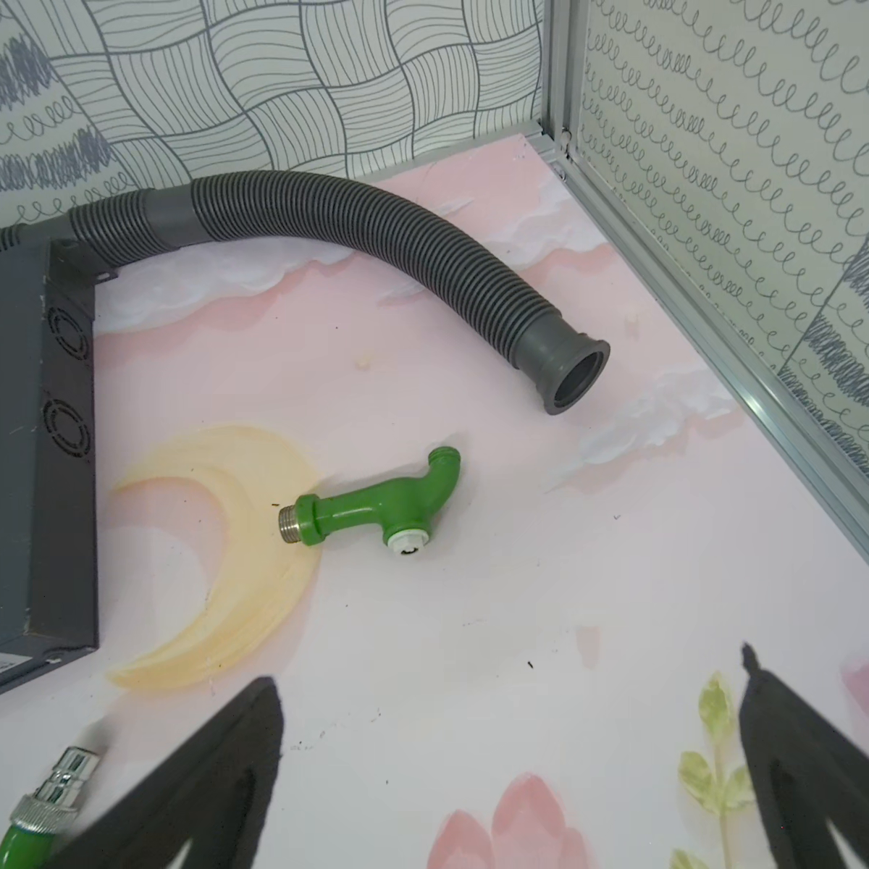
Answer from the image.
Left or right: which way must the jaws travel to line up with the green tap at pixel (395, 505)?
left
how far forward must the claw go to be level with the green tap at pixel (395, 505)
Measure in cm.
16.7
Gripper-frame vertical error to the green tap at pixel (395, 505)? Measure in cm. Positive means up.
-7.3
